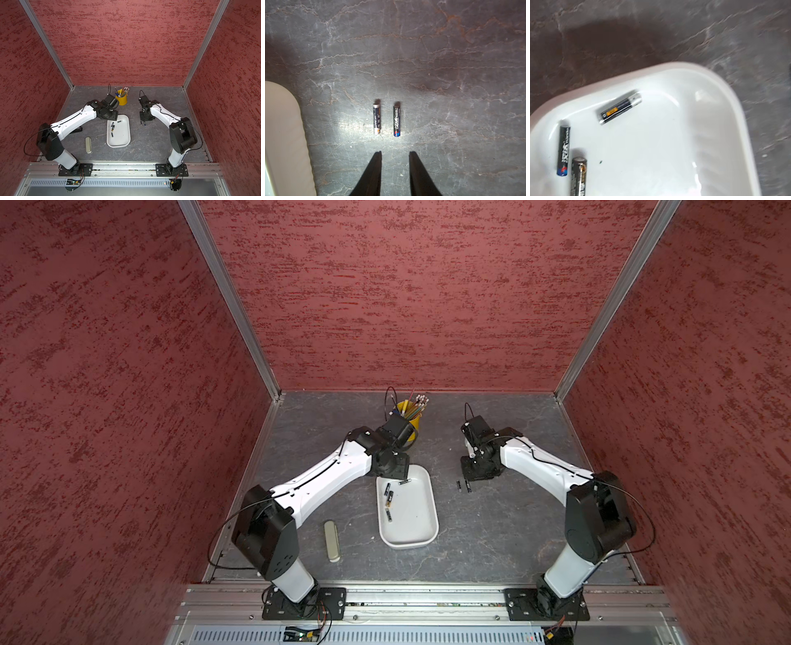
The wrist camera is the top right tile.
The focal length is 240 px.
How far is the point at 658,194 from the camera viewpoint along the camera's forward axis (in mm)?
241

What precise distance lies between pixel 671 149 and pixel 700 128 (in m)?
0.033

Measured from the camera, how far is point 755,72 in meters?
0.271

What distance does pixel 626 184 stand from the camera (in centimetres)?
23.0

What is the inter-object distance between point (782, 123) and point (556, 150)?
22.1 centimetres

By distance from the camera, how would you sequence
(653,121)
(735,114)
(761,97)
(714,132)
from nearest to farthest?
(735,114), (714,132), (653,121), (761,97)

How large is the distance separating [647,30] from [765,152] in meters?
0.162

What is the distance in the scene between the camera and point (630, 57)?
0.229 metres

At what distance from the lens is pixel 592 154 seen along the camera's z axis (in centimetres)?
21.8

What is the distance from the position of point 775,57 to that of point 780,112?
0.163 feet

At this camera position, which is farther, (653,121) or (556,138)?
(653,121)

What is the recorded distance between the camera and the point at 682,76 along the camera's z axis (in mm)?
185

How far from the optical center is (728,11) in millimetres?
258

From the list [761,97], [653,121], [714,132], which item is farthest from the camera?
[761,97]

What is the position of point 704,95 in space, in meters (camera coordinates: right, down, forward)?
(0.030, -0.002, 0.201)

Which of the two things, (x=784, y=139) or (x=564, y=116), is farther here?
(x=784, y=139)

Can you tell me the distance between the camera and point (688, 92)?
21.9 centimetres

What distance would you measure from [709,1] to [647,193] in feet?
0.585

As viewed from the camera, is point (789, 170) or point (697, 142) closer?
point (697, 142)

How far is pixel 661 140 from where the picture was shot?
239 mm

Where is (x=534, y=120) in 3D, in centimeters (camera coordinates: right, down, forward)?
(-8.1, 1.4, 14.2)

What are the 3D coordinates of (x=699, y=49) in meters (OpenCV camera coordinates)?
(0.033, -0.042, 0.251)

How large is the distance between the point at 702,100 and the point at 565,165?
0.415 feet
